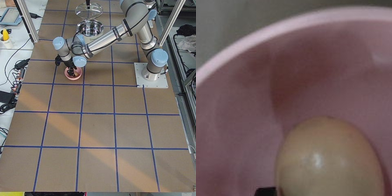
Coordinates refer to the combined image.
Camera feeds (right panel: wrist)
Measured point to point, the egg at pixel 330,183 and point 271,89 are 42 mm apart.
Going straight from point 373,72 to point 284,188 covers 57 mm.
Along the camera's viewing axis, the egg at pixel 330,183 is 152 mm out.
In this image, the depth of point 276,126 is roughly 173 mm.
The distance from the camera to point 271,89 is 162 mm.
